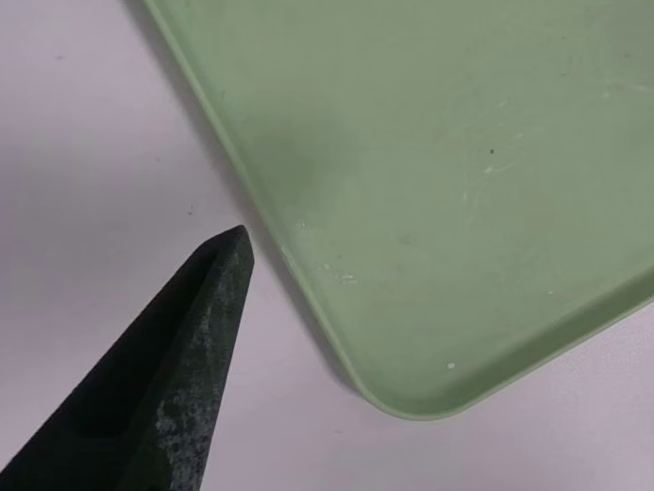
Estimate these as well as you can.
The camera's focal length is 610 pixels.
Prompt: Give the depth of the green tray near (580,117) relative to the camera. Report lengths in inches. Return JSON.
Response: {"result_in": 9.2}

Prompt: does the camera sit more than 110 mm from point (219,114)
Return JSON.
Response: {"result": true}

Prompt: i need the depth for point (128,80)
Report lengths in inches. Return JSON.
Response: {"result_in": 8.6}

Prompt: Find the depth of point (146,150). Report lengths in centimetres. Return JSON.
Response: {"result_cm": 22.3}

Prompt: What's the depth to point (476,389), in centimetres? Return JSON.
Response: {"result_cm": 24.6}

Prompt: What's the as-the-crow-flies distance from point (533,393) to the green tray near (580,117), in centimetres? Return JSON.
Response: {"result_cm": 12.0}

